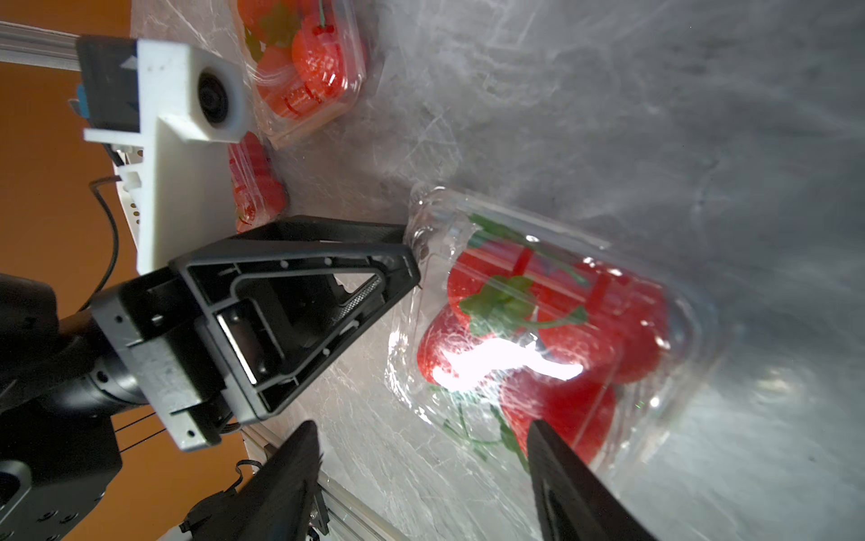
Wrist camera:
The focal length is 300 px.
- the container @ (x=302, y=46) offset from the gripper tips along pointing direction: 4.8 in
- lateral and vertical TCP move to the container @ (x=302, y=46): 2.5 in to the left, 4.4 in up
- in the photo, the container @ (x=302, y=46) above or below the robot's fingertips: above
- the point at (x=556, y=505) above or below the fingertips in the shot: below
